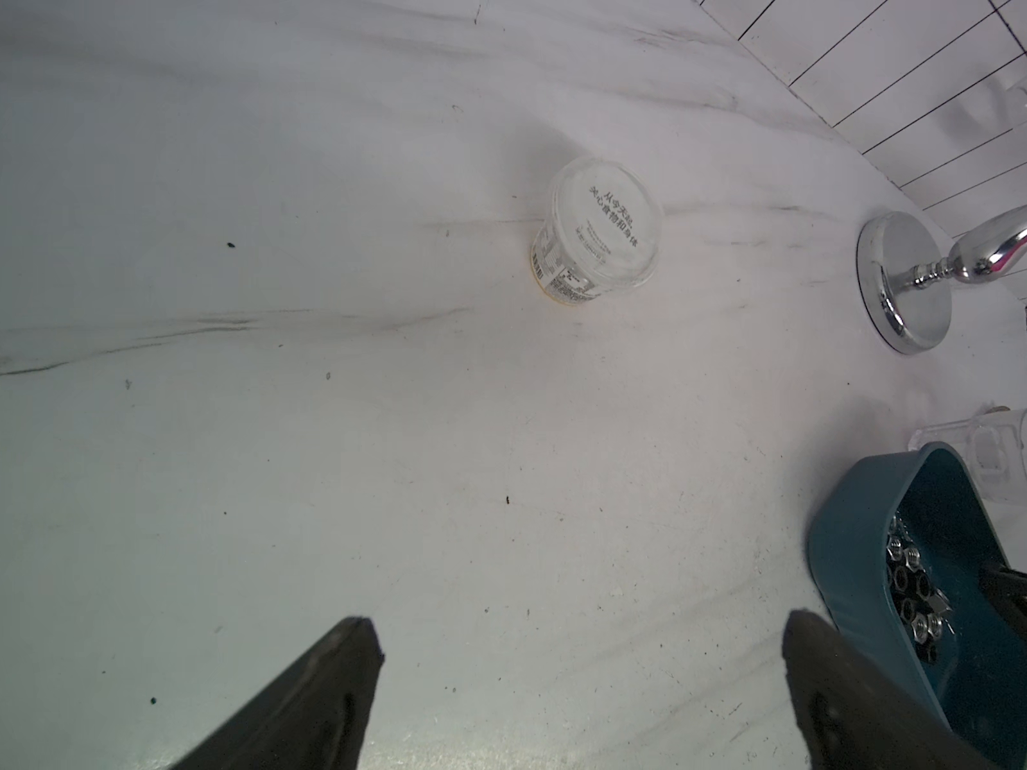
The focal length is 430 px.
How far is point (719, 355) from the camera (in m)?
0.340
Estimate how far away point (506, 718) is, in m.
0.228
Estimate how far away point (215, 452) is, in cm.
18.7
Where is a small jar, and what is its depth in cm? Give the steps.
Position in the image: (595, 244)
Edge pixels: (547, 220), (657, 254)
Apparent size = sqrt((657 - 547)**2 + (254 - 220)**2) = 115 px
True size ~ 6.6 cm
Distance = focal length * true size / apparent size = 430 * 6.6 / 115 = 24.7 cm
